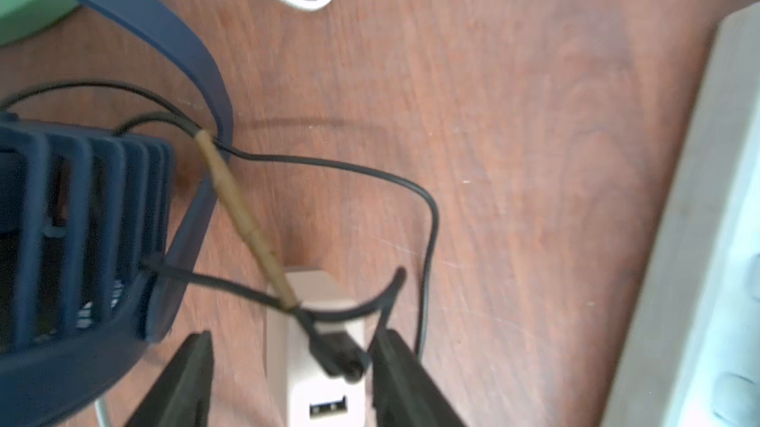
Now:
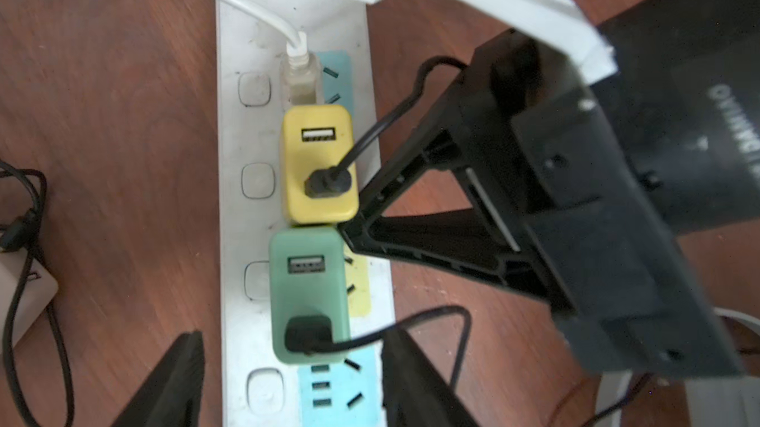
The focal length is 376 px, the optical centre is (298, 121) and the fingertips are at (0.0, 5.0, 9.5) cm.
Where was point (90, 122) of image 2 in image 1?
[512, 102]
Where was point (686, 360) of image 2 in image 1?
out of view
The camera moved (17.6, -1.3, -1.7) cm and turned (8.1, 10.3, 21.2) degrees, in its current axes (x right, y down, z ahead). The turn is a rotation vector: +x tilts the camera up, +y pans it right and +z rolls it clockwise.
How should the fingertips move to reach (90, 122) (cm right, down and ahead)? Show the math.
Same point in image 1: (512, 102)
Lens distortion: small
With the camera's turn undone = (512, 102) rotated by (-8.1, -10.3, -21.2) degrees = (420, 96)
Parallax in x = 420 - 90 = 330 px
Pixels from centre = 420 - 298 = 122 px
Depth = (focal length * move right - pixels from centre * move ahead) / parallax = (376 * 17.6 - 122 * (-1.7)) / 330 = (6617.6 - (-207.4)) / 330 = 6825 / 330 = 20.7 cm
Right of the camera = (x - centre x) * depth / focal length = (90 - 298) * 20.7 / 376 = -11.5 cm
Down from the camera = (y - centre y) * depth / focal length = (122 - 121) * 20.7 / 376 = 0.1 cm
From the fingertips = (right, down, depth) - fingertips = (-11.5, 0.1, 20.7) - (0.0, 5.0, 9.5) = (-11.5, -4.9, 11.2) cm
Between the fingers? no
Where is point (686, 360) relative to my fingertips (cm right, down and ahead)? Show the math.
Same point in image 1: out of view, so can't triangulate
Depth by eye ≈ 8.2 cm
Right of the camera ≈ 8.5 cm
Down from the camera ≈ 4.9 cm
From the fingertips = (right, down, depth) - fingertips = (8.5, 4.9, 8.2) - (0.0, 5.0, 9.5) = (8.5, -0.1, -1.3) cm
Between the fingers? no
